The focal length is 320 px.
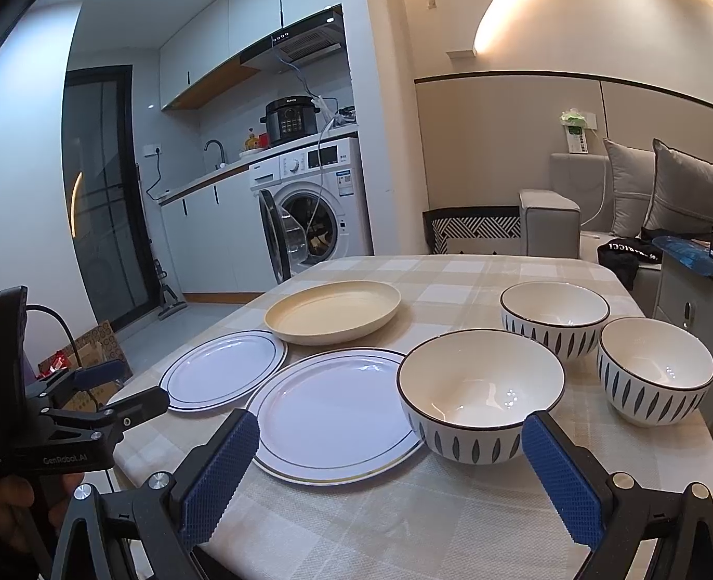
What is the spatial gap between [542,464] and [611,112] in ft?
6.126

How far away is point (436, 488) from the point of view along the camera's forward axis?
0.178 m

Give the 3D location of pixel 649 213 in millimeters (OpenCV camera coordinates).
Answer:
(1173, -363, 862)

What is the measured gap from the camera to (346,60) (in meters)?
1.630

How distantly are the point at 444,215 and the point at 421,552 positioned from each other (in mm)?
1728

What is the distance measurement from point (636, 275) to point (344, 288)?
90.9 centimetres

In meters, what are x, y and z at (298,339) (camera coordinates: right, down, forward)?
(-0.071, 0.059, 0.382)

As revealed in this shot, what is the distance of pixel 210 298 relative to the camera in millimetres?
2204

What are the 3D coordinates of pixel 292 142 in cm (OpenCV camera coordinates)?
(-32.8, -72.8, 143.9)

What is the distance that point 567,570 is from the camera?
0.301ft

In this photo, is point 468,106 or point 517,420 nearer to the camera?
point 517,420

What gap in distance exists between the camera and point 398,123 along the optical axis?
4.339ft

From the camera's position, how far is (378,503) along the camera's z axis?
0.575ft

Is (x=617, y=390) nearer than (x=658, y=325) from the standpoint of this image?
Yes

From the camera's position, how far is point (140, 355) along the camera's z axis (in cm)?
159.3

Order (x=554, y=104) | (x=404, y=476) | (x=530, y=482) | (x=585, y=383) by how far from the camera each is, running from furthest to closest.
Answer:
(x=554, y=104) → (x=585, y=383) → (x=404, y=476) → (x=530, y=482)

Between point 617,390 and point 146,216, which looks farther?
point 146,216

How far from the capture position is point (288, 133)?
145.2 centimetres

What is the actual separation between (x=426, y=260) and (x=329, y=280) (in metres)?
0.219

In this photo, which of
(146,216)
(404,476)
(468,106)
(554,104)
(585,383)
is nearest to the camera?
(404,476)

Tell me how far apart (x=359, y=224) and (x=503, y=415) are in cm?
122.4

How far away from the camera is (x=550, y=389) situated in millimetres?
177

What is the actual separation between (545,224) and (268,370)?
877 millimetres
